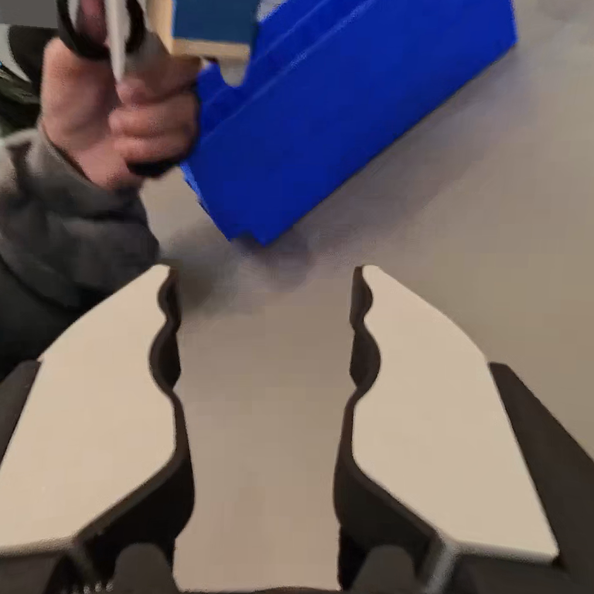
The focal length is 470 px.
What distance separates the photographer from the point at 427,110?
395mm

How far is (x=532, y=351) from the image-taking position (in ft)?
0.713

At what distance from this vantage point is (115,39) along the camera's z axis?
22.0 centimetres

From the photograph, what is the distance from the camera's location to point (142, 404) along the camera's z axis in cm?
8.0

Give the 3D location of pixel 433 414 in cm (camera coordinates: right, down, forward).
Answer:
(2.3, 2.0, 8.1)

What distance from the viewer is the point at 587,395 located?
0.633 ft

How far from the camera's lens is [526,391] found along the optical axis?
0.288 feet

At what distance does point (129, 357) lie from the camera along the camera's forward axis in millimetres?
90

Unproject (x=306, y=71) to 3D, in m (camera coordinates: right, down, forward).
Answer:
(0.005, -0.157, 0.333)

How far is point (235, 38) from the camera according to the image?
8.59 inches

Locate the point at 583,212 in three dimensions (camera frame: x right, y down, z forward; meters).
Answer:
(0.146, -0.043, 0.253)

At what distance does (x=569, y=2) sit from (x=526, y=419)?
441 mm

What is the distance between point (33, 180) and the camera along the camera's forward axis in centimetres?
33.1

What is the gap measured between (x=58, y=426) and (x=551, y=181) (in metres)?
0.287
